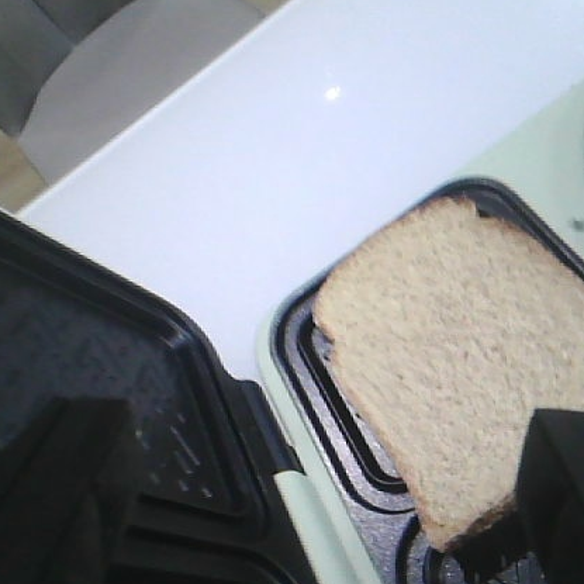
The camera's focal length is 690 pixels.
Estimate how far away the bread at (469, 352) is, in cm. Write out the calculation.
Actual size ≈ 9.8 cm
Endpoints: (371, 424), (576, 276)
Apparent size = √((576 - 371)² + (424 - 276)²) = 253 px
Depth = focal length × actual size / apparent size = 690 × 9.8 / 253 = 26.7 cm
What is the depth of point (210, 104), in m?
0.56
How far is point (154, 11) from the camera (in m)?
1.29
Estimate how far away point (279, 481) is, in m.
0.28
